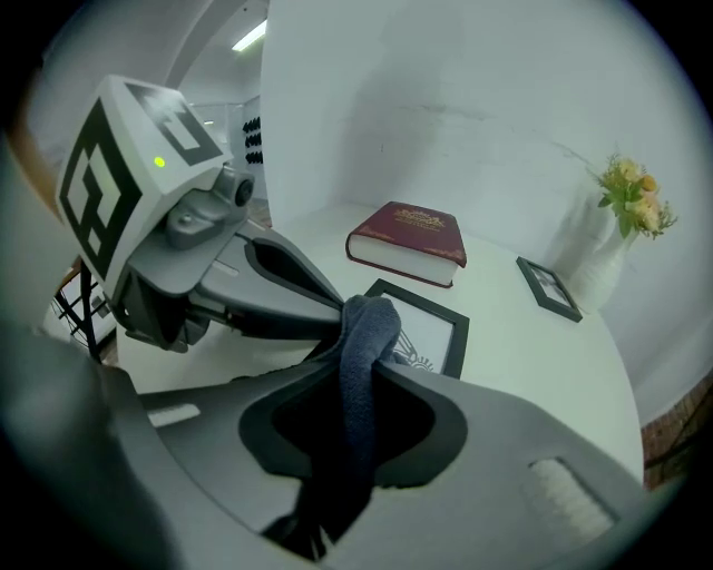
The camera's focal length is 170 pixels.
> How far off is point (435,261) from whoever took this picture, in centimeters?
20.1 centimeters.
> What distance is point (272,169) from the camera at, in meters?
0.596 meters.
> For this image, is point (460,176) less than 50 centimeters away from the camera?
Yes.
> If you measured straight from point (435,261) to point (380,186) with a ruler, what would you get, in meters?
0.341 meters.
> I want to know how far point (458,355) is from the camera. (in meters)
0.127 meters.
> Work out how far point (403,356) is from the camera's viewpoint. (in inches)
5.1 inches.
